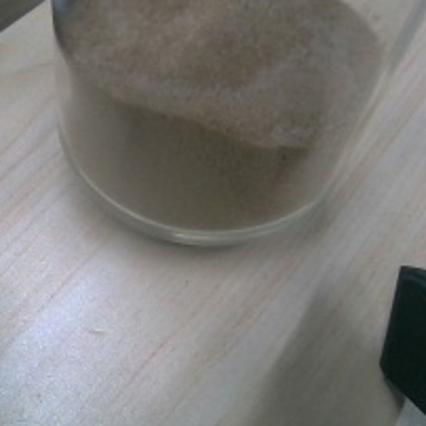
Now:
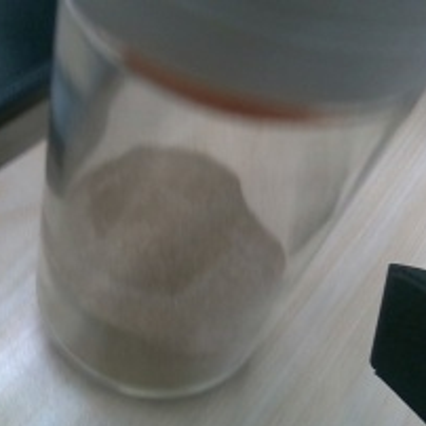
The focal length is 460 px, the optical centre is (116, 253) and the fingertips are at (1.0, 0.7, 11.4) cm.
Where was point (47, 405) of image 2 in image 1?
[84, 269]
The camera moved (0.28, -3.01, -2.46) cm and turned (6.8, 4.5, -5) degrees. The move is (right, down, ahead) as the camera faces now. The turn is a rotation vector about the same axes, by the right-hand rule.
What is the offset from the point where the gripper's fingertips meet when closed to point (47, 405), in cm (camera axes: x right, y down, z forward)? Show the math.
Match in image 1: (84, 269)
Lens distortion: small
Without the rotation = (84, 269) rotated by (-6.8, -4.5, 5) degrees = (43, 320)
Shift in y = 320 - 405 = -85 px
Pixels from centre = 320 - 253 = 67 px
Depth = (focal length * move down - pixels from centre * move ahead) / shift = (460 * (-3.01) - 67 * (-2.46)) / (-85) = (-1384.6 - (-164.82)) / (-85) = -1219.78 / (-85) = 14.4 cm
Right of the camera = (x - centre x) * depth / focal length = (47 - 116) * 14.4 / 460 = -2.2 cm
Down from the camera = (y - centre y) * depth / focal length = (405 - 253) * 14.4 / 460 = 4.8 cm
From the fingertips = (right, down, depth) - fingertips = (-2.2, 4.8, 14.4) - (1.0, 0.7, 11.4) = (-3.2, 4.1, 3.0) cm
Between the fingers? no
